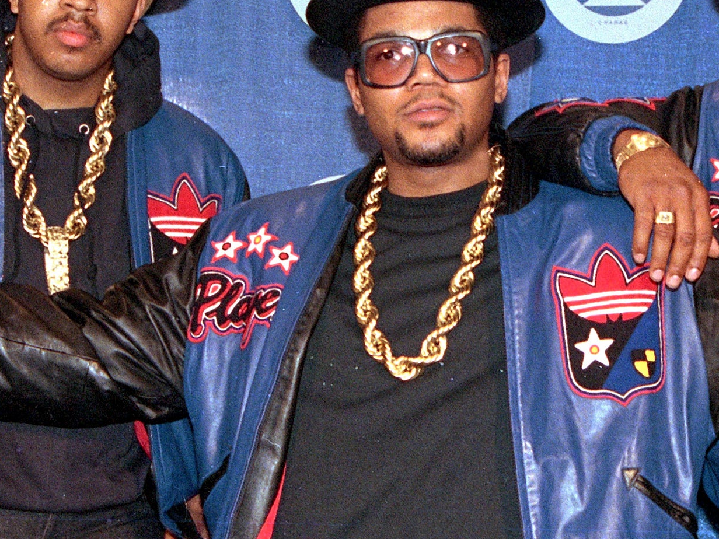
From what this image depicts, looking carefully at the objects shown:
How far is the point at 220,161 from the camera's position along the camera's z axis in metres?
3.62

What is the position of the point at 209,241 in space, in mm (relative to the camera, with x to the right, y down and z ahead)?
(-302, -56, 3008)

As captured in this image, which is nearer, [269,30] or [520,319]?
[520,319]

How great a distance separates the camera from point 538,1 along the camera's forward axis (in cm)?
285

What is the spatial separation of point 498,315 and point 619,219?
0.32 m

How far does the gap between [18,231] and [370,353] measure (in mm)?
1066

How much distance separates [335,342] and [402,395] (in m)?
0.20

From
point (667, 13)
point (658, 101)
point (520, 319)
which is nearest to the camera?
point (520, 319)

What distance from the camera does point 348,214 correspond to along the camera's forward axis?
293 cm

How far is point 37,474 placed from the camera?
3179mm

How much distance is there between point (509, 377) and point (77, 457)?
3.61ft

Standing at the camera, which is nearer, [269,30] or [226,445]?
[226,445]

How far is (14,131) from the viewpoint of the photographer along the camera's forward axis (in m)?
3.41

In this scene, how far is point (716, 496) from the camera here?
9.82 feet

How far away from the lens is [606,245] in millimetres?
2726

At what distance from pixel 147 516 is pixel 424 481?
3.25 feet

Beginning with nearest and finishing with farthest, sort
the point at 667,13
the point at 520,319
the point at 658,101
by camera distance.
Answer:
the point at 520,319, the point at 658,101, the point at 667,13

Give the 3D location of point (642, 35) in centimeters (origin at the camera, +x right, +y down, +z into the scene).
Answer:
(78, -65, 400)

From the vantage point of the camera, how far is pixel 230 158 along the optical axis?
12.0 ft

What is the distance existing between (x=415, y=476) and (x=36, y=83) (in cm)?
148

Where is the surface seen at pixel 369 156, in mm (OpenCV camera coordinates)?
(30, -317, 4102)

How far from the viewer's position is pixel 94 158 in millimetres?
3439

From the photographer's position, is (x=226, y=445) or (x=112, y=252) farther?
(x=112, y=252)
